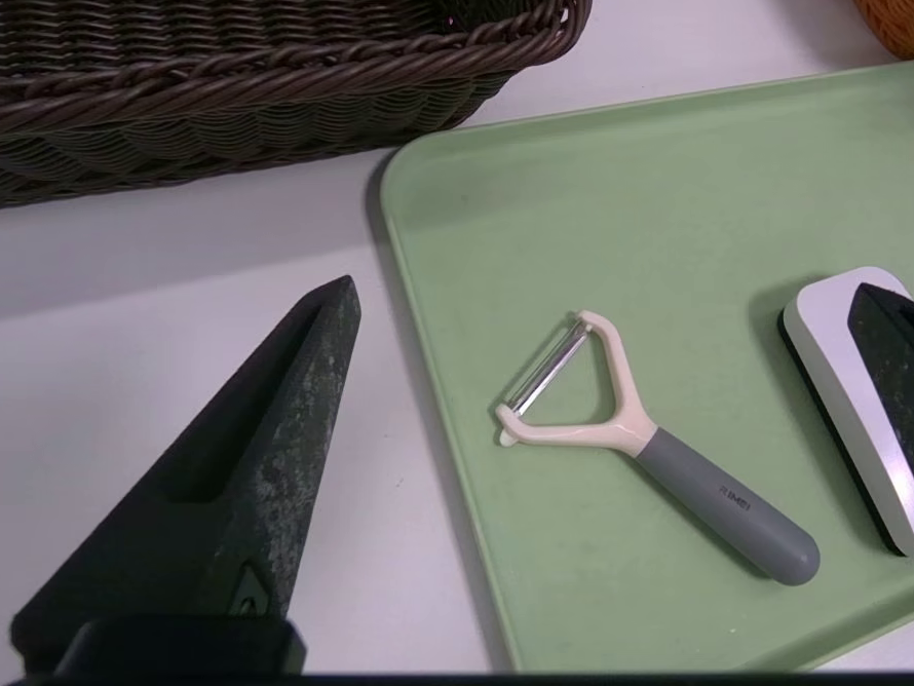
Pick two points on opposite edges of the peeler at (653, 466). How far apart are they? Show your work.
Physical span ~ 13.6 cm
Endpoints: (536, 366), (792, 585)
Span in pixels = sqrt((792 - 536)**2 + (585 - 366)**2) = 337 px
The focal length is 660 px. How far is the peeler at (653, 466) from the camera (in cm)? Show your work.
Depth = focal length * physical span / span in pixels = 660 * 13.6 / 337 = 26.6 cm
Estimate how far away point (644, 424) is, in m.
0.277
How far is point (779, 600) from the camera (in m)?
0.275
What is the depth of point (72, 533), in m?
0.236
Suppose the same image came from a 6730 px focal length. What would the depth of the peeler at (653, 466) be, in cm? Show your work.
Depth = focal length * physical span / span in pixels = 6730 * 13.6 / 337 = 271.6 cm
